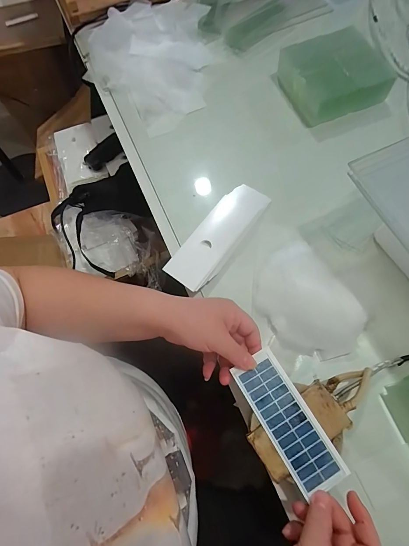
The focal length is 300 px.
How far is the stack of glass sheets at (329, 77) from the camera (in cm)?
50.3
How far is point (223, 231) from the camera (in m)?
0.414
